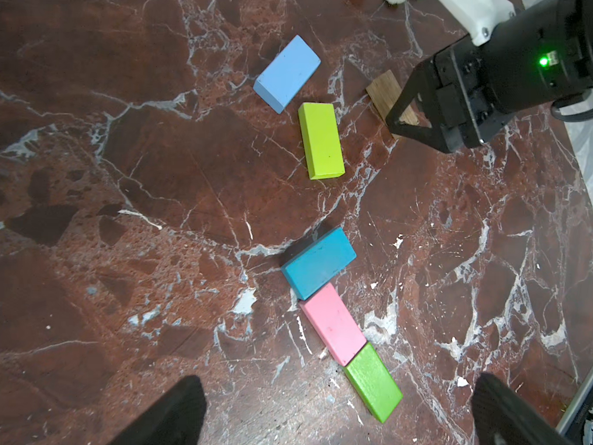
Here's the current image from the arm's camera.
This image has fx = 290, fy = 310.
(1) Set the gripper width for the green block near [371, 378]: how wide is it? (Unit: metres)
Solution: 0.031 m.
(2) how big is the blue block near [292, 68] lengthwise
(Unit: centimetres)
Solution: 6.3 cm.
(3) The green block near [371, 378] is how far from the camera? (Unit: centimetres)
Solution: 25.2 cm.
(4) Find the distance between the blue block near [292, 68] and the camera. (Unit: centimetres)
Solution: 25.3 cm.
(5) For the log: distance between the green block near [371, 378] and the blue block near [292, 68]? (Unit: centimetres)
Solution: 25.8 cm.
